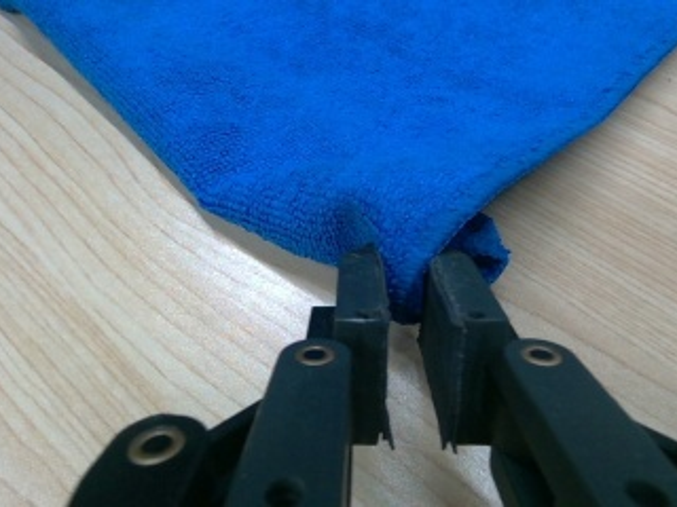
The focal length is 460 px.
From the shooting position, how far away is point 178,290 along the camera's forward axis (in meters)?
0.134

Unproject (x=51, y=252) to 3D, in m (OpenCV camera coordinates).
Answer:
(-0.088, 0.000, 0.146)

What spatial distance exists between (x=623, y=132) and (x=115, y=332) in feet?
0.555

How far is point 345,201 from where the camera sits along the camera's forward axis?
0.114 m

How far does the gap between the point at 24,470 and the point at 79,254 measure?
0.060m

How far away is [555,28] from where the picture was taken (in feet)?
0.568

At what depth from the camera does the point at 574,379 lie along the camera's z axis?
2.39 inches

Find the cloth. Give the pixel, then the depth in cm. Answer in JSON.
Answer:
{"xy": [381, 117], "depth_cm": 16.0}

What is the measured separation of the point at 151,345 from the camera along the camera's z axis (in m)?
0.126

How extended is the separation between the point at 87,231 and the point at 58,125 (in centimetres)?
5.6

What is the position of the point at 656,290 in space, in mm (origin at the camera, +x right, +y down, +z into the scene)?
(86, 10, 118)

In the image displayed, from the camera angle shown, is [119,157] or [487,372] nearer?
[487,372]

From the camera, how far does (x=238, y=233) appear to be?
0.138 m

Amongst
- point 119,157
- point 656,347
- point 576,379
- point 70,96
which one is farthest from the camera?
point 70,96

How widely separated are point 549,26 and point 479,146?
0.256ft

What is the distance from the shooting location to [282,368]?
0.066m

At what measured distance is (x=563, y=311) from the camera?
0.388 ft

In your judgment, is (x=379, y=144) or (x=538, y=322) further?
(x=379, y=144)
